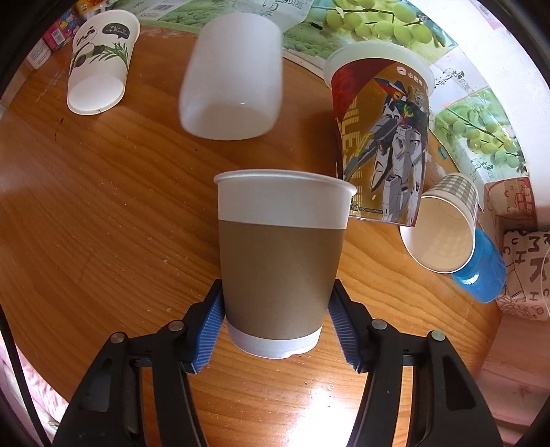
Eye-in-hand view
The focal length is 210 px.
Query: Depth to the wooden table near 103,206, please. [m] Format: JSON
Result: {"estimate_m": 0.117}
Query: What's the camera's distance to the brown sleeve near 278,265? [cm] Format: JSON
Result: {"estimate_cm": 8.0}
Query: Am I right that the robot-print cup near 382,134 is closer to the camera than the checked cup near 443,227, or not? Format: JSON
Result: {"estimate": true}
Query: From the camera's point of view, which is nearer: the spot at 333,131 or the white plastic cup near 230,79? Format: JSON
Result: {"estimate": "white plastic cup near 230,79"}
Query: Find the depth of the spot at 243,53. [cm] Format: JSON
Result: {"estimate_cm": 8.9}
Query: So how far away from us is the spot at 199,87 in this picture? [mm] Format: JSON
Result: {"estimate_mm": 90}
